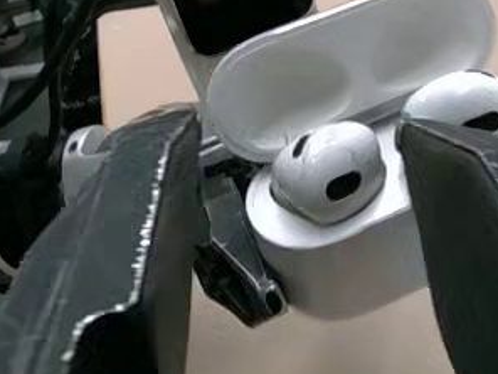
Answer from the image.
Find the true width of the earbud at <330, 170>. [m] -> roughly 0.020 metres
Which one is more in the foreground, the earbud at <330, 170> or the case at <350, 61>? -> the earbud
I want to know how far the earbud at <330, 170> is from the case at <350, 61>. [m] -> roughly 0.033 metres
